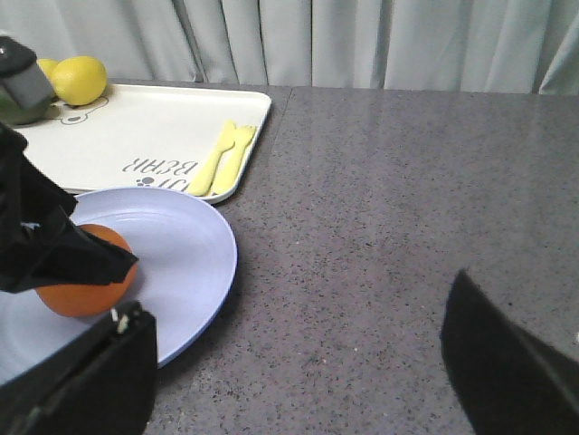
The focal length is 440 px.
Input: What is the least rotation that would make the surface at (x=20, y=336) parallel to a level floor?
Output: approximately 5 degrees
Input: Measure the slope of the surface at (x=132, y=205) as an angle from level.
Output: approximately 46 degrees
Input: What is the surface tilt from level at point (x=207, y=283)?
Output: approximately 27 degrees
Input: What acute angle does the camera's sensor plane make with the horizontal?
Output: approximately 50 degrees
